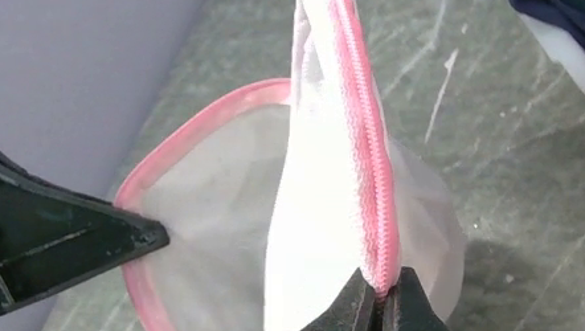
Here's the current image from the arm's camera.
**How far off is the point at <73, 299> from whoever took this picture?**
Its depth is about 79.1 cm.

**How far off is the point at <403, 291> from whoever took this picture?**
Its depth is about 11.5 cm.

**How far off is the point at <422, 20> from whoever took this picture?**
Its depth is about 58.4 cm.

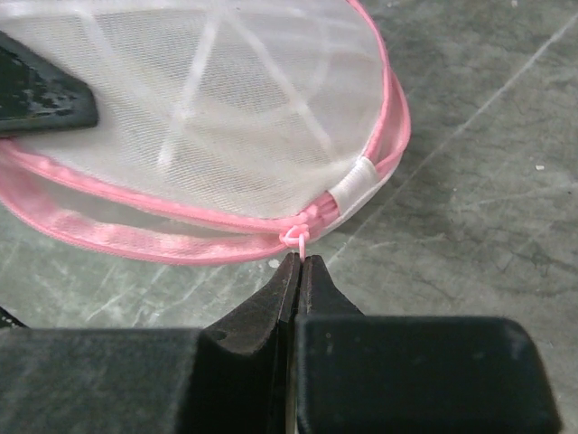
**How far off is the point at <462, 199> from whoever took this picture?**
Its depth is about 22.6 cm.

**How far off is the point at <195, 221> from whoever took this picture?**
Its depth is about 14.1 cm.

**How far off is the point at <513, 262> from whoever took this picture?**
Its depth is about 21.1 cm.

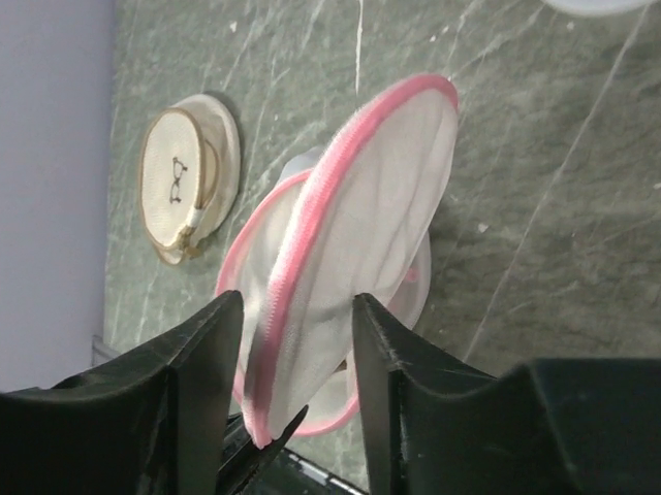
**How far off is the point at <229, 42> from whoever took this picture?**
Its depth is about 49.4 cm.

**How far off is the point at <269, 127> from whoever took this picture?**
Its depth is about 45.0 cm.

**How far off is the point at <238, 125> from whoever took this picture?**
Its depth is about 48.2 cm.

